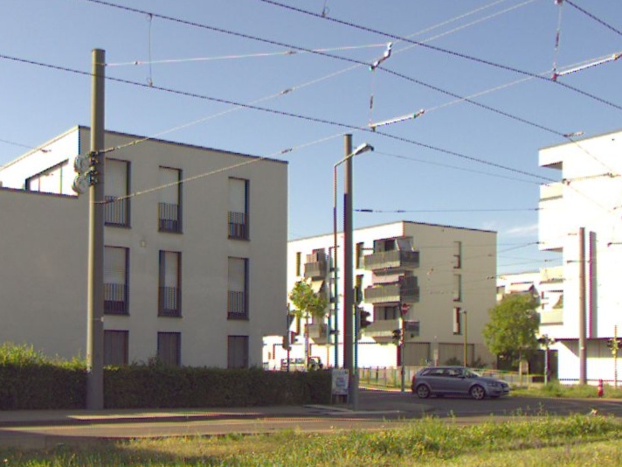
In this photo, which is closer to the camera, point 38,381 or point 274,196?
point 38,381

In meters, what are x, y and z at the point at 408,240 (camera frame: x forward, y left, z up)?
(80.04, -8.09, -0.65)

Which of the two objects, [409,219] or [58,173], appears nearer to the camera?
[58,173]

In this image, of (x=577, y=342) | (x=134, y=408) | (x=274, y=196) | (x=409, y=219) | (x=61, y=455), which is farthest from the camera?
(x=409, y=219)

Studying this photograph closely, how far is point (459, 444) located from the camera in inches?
541

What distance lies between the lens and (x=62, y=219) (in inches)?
1100

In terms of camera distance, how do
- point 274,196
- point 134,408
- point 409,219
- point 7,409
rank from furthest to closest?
point 409,219, point 274,196, point 134,408, point 7,409

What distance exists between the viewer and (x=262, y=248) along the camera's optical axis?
34.1 meters

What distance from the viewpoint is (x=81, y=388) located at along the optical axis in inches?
933

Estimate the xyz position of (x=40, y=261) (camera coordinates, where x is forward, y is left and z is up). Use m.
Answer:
(27.17, 8.77, -0.79)

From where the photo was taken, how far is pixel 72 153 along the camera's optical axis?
23675mm

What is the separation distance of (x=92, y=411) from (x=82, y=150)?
7362mm

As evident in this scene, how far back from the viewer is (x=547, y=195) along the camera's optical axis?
6767 cm

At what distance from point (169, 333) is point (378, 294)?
4940cm

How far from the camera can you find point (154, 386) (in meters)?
25.3

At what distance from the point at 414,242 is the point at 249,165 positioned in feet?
157

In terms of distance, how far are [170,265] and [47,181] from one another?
5372mm

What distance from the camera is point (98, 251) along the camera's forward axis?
28.8 metres

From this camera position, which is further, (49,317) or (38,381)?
(49,317)

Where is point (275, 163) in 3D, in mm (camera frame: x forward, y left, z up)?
(35029, 1499, 2644)

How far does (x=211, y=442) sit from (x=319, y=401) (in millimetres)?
14750

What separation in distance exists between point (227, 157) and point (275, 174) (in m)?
2.51

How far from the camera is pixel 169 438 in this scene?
1361 centimetres
